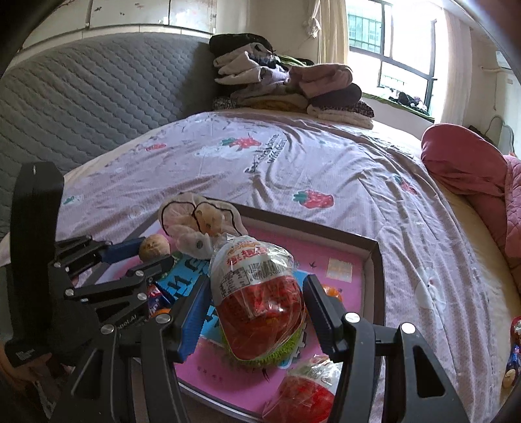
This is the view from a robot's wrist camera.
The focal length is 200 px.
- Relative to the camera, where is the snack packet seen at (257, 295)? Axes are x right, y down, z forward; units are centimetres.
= (0.0, 3.4, 9.5)
